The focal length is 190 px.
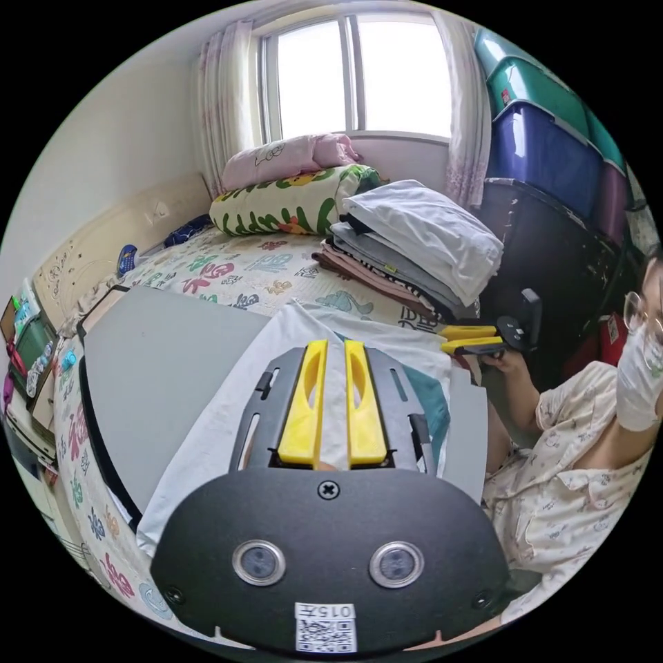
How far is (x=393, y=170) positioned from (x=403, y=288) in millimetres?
1596

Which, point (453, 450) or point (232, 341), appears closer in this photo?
point (453, 450)

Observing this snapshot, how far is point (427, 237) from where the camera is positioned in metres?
0.614

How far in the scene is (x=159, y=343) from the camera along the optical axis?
0.631m

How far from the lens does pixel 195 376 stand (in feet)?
1.701

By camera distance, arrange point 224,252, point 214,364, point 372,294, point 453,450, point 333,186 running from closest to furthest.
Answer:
1. point 453,450
2. point 214,364
3. point 372,294
4. point 333,186
5. point 224,252

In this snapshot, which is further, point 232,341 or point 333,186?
point 333,186

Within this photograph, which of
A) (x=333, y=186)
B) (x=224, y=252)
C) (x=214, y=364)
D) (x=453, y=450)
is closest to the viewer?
(x=453, y=450)

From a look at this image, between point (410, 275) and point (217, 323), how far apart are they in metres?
0.776

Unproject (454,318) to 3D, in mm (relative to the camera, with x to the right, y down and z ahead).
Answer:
(468, -78, 676)

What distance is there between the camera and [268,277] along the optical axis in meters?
0.921

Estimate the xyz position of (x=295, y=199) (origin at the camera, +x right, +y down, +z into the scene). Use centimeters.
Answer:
(-28.0, -98.9, 116.4)

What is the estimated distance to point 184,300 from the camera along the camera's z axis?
0.845 metres

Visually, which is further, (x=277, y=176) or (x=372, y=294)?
(x=277, y=176)

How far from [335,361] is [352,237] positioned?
1.903ft

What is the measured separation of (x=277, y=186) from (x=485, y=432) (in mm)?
1850

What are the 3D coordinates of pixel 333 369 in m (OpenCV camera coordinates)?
(-0.001, 0.082, 0.510)

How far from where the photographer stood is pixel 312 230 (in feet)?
4.302

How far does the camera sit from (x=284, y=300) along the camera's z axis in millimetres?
773

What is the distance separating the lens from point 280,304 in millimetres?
758

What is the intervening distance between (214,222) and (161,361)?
175.2 centimetres

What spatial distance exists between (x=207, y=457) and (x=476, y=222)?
126.4 centimetres

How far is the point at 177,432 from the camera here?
392mm
